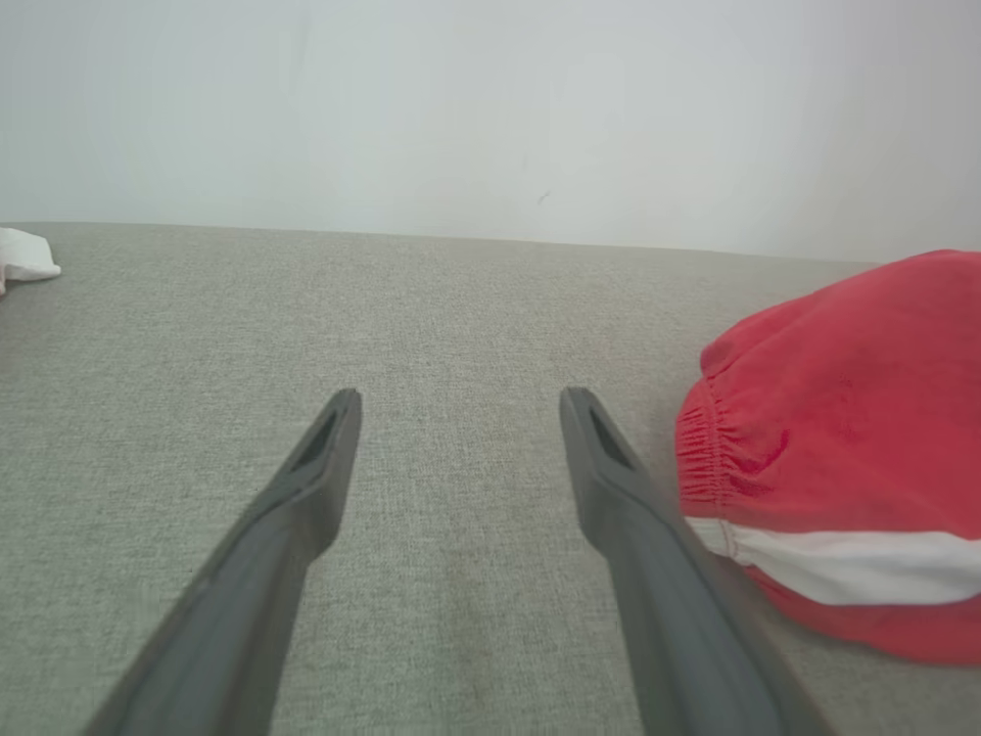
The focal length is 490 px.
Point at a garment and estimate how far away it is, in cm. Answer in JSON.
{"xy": [891, 422], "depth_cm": 16.1}
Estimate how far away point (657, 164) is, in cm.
58.9
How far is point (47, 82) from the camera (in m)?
0.438
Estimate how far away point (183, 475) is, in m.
0.184
